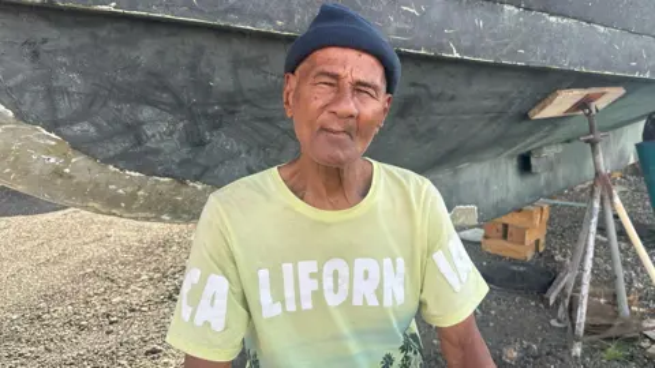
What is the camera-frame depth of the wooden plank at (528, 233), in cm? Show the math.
Edges: (506, 234), (545, 235)
Real size parallel to the image plane ≈ 26.0 cm
Apparent size = √((545 − 506)² + (235 − 234)²) = 39 px
Focal length ≈ 560 px
Distance = focal length × real size / apparent size = 560 × 26.0 / 39 = 373.3 cm
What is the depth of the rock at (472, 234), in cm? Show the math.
Edges: (458, 233), (484, 233)
Real size parallel to the image plane ≈ 20.3 cm
Apparent size = 484 − 458 = 26 px
Distance = focal length × real size / apparent size = 560 × 20.3 / 26 = 437.2 cm
